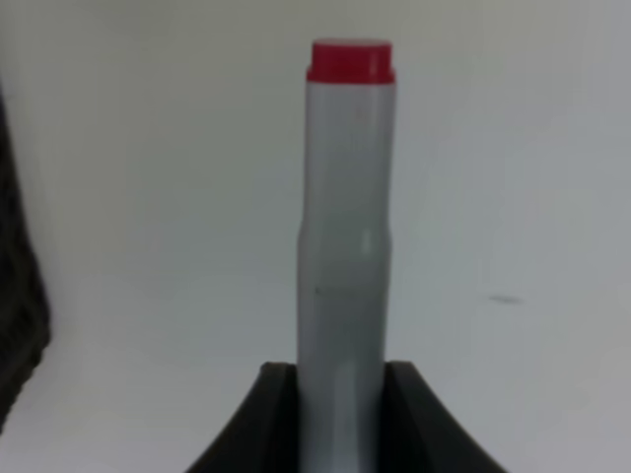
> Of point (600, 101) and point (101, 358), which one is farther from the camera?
point (101, 358)
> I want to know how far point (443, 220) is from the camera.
about 8.1in
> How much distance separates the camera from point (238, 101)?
about 7.9in
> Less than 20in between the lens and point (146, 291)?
yes
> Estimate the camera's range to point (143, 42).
about 7.8in
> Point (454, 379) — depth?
about 9.2in
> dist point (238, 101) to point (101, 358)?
about 5.2in
